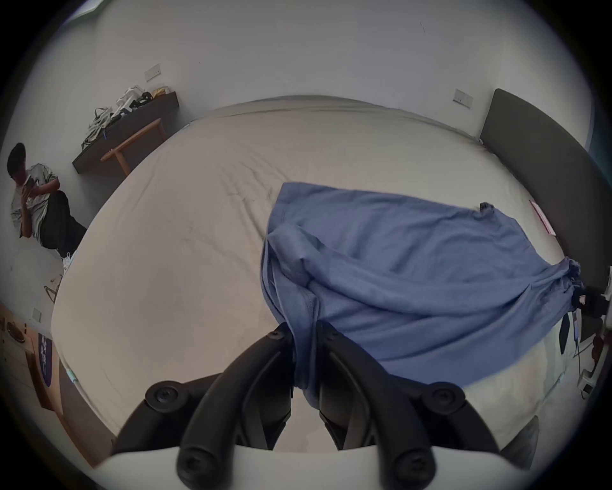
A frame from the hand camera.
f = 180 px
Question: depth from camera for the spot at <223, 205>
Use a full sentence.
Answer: The z-distance from the camera to the spot at <223, 205> is 12.0in.

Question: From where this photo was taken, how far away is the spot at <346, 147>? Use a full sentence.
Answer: In this image, the depth of the spot at <346, 147> is roughly 16.9in.

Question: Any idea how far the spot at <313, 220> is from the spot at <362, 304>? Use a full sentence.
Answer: The real-world distance between the spot at <313, 220> and the spot at <362, 304> is approximately 5.3in.

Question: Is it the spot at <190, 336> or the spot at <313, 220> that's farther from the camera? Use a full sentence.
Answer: Comparing the spot at <313, 220> and the spot at <190, 336>, the more distant object is the spot at <313, 220>.

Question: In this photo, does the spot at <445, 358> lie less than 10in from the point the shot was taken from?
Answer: yep

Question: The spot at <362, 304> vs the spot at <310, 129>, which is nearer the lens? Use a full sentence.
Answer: Of the spot at <310, 129> and the spot at <362, 304>, the one nearer the lens is the spot at <362, 304>.

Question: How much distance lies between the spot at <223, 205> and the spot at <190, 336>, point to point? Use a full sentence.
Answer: distance from the spot at <223, 205> to the spot at <190, 336> is roughly 8.9in

